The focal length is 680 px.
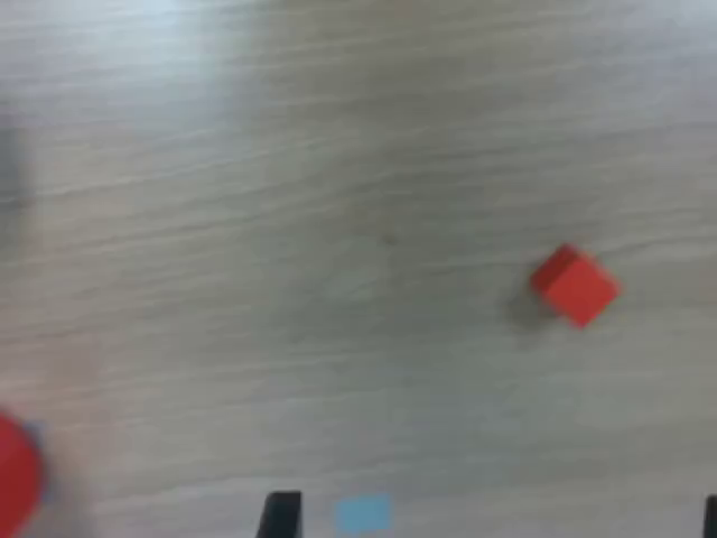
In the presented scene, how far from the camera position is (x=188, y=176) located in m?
0.319

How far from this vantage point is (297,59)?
0.310m

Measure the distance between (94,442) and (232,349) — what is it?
0.275 ft

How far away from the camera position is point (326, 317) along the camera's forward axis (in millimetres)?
333

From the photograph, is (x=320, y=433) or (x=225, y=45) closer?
(x=225, y=45)

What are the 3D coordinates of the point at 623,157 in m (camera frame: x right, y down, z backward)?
(0.124, -0.053, -0.321)

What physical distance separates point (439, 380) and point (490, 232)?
7.7 centimetres

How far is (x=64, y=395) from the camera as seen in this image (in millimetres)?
338

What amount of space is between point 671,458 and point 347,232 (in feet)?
0.659

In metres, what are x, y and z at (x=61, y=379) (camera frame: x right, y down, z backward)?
(-0.144, 0.053, -0.336)

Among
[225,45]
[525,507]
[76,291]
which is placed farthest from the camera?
[525,507]

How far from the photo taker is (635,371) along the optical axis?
34.1 cm

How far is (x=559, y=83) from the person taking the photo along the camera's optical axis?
31.4 centimetres

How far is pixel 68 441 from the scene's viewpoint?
1.124 feet

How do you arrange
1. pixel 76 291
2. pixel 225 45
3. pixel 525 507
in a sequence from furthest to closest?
pixel 525 507, pixel 76 291, pixel 225 45

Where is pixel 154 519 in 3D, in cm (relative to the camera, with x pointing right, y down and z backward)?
(-10.3, 12.6, -35.2)

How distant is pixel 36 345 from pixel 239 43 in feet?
0.568

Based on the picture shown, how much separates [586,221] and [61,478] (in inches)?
11.30

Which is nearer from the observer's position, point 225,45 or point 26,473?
point 225,45

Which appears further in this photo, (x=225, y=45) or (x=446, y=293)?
(x=446, y=293)

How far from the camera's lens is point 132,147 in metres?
0.316

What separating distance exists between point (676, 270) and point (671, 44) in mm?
104

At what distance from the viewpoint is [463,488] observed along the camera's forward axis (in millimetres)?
352
